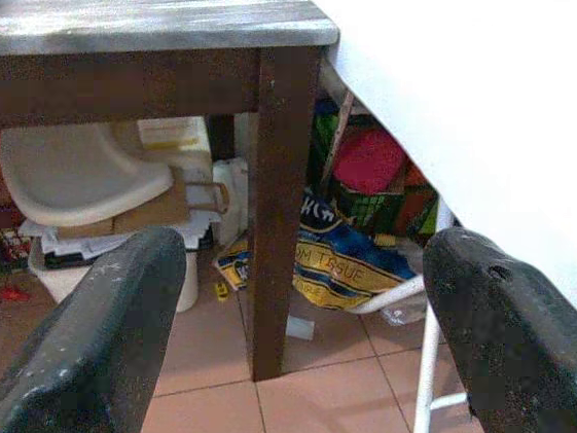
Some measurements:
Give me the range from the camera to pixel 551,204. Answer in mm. Looks like 194 mm.
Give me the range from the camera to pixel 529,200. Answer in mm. About 200 mm from the camera.
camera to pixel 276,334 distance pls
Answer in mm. 755 mm or so.
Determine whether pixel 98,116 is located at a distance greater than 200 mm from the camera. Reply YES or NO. YES
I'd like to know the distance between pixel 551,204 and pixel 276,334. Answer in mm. Roughly 620 mm.
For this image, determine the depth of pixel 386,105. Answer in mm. Somewhere near 321 mm.
